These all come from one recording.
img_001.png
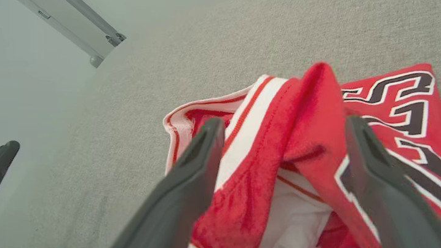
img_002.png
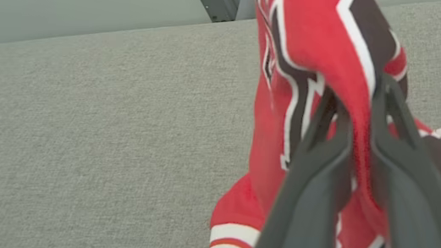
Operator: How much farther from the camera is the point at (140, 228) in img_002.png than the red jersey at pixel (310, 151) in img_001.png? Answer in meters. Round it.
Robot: 0.19 metres
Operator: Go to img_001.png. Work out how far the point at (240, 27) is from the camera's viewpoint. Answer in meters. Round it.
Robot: 0.39 metres
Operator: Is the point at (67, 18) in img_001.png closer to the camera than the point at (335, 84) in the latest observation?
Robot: no
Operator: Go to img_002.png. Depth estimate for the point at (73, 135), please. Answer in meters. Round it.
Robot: 0.40 metres
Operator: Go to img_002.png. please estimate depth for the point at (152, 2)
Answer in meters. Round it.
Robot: 0.80 metres
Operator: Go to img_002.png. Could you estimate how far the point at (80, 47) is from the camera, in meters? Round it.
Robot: 0.48 metres
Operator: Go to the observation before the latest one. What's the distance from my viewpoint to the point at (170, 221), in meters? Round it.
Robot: 0.07 metres
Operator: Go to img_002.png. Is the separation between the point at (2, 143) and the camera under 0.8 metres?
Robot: yes
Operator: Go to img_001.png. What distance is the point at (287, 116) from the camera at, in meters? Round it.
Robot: 0.14 metres
